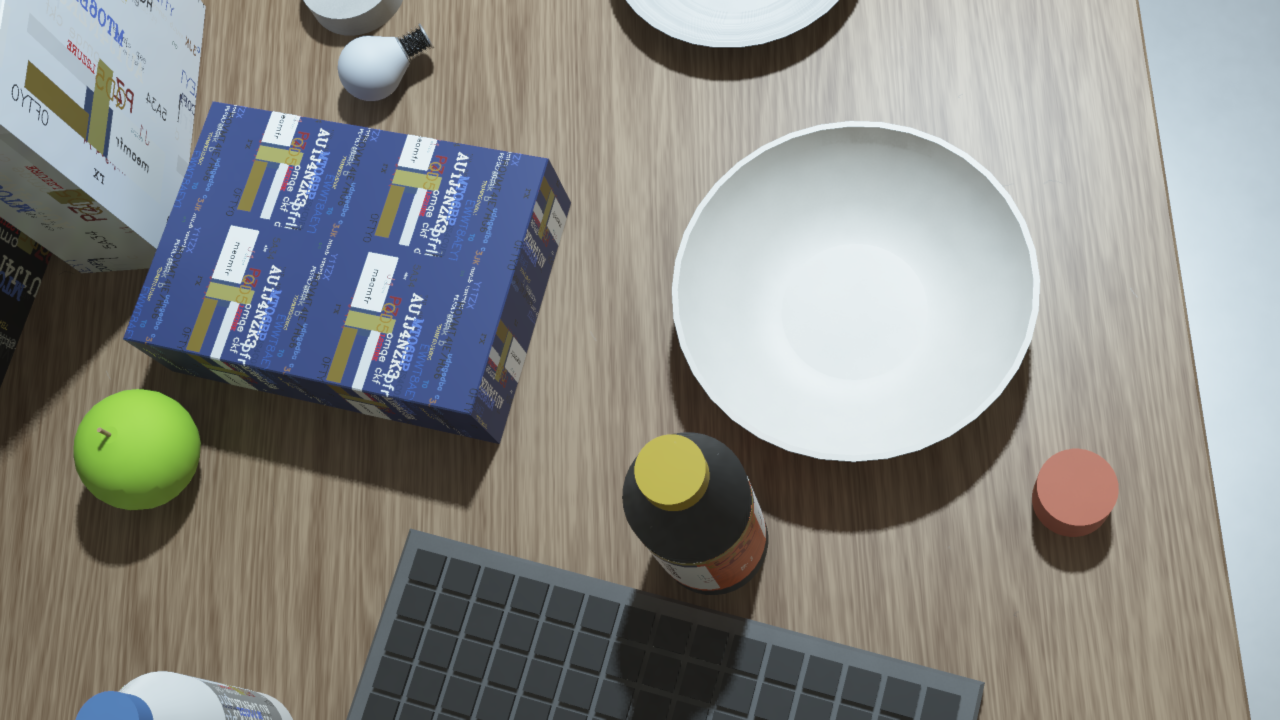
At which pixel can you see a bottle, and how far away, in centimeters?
(696,512), 61.2 centimeters

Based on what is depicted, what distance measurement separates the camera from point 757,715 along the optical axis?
69.0 centimetres

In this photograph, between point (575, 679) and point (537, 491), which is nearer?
point (575, 679)

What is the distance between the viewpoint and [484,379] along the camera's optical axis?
0.73 meters

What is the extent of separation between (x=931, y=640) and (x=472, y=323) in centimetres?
27.9

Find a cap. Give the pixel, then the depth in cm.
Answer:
[1074,492], 68.7 cm

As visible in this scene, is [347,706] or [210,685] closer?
[210,685]

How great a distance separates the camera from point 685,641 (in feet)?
2.32

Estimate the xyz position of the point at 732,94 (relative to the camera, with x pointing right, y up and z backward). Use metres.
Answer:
(0.053, 0.151, -0.816)

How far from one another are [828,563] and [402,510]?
229 mm

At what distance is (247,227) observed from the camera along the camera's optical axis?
0.78 metres

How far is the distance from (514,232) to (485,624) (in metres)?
0.20

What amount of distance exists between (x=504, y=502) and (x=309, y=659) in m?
0.13

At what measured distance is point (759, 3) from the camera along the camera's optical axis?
827mm

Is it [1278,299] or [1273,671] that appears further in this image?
[1278,299]

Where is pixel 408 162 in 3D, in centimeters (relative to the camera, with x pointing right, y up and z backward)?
(-12.4, 10.6, -77.1)

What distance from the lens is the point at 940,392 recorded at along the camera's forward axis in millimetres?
728

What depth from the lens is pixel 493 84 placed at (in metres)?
0.84

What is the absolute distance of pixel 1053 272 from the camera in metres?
0.75
